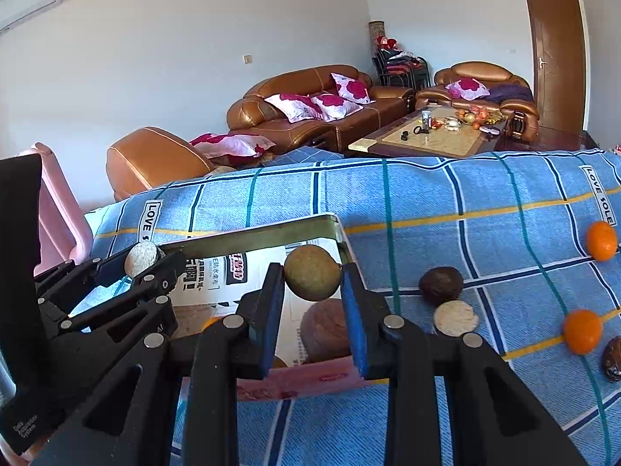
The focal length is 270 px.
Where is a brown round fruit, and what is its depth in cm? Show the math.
Pixel: (312, 278)
Opposite edges: (292, 292), (330, 254)
Size in pixels = √((330 - 292)² + (292 - 254)²) = 54 px
Real size ≈ 2.3 cm
Depth = focal length × real size / size in pixels = 270 × 2.3 / 54 = 11.5 cm
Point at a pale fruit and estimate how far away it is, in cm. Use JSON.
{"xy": [456, 318], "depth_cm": 14.7}
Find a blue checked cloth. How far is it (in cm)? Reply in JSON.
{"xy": [480, 198], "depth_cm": 24.3}
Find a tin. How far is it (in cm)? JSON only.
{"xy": [264, 234], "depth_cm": 25.5}
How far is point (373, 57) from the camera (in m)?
3.461
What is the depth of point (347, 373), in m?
0.128
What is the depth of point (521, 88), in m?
2.163
